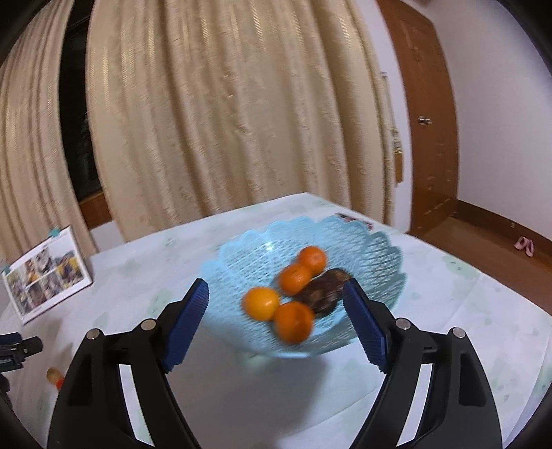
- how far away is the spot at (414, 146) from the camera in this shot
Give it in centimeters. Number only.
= 112.5
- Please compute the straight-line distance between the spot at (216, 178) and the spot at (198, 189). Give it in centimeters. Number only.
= 7.8
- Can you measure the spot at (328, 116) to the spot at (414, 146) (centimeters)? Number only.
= 84.0
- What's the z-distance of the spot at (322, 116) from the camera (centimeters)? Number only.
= 73.4
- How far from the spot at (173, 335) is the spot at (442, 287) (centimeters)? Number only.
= 26.7
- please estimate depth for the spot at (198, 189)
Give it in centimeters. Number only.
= 71.3
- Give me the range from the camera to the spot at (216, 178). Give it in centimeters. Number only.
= 74.1
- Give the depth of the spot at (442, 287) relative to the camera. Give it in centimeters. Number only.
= 18.5
